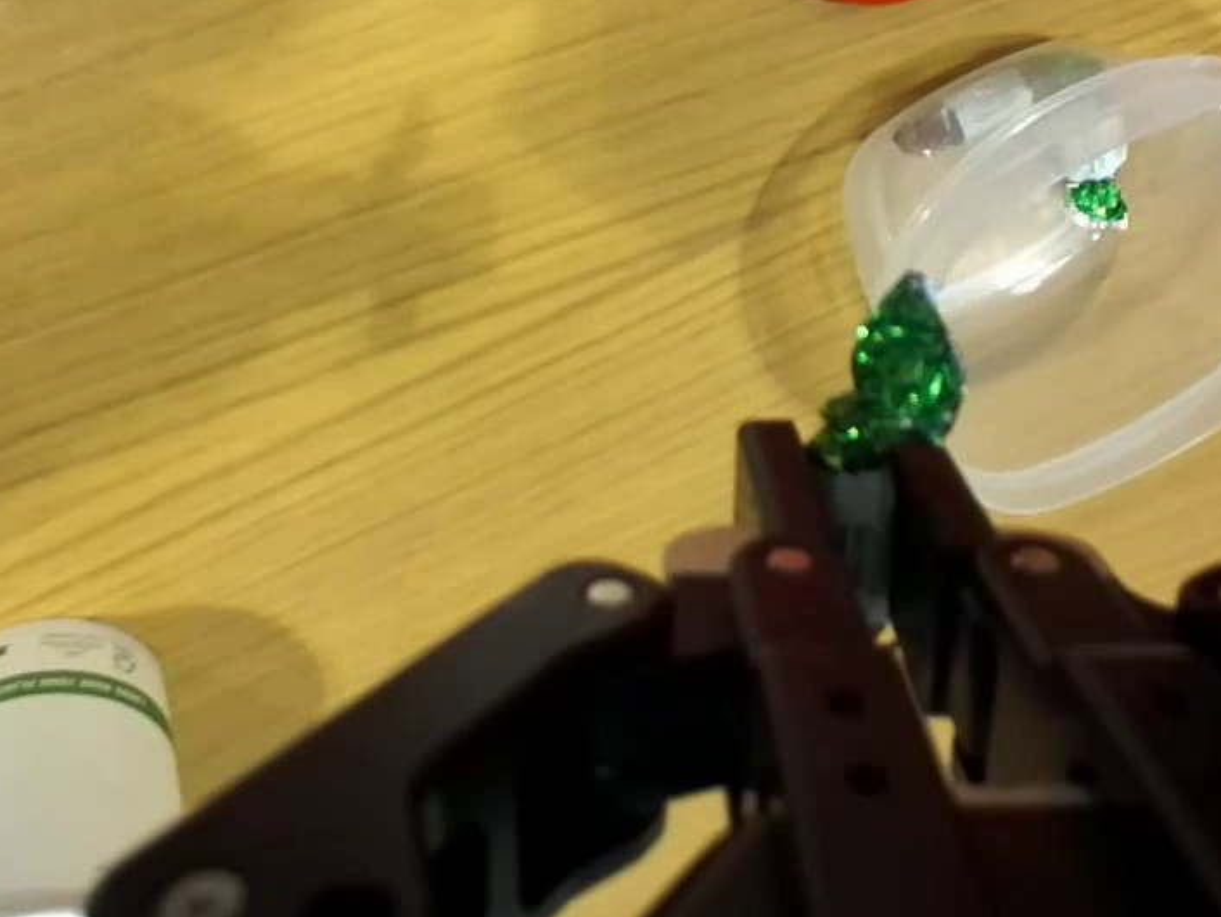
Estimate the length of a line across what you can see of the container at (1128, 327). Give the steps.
Actual size ≈ 12.4 cm
Edge pixels: (1002, 59), (1209, 435)
Size in pixels = √((1209 − 1002)² + (435 − 59)²) = 429 px
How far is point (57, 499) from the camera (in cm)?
35.0
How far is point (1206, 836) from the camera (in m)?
0.08
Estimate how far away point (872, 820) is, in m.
0.08
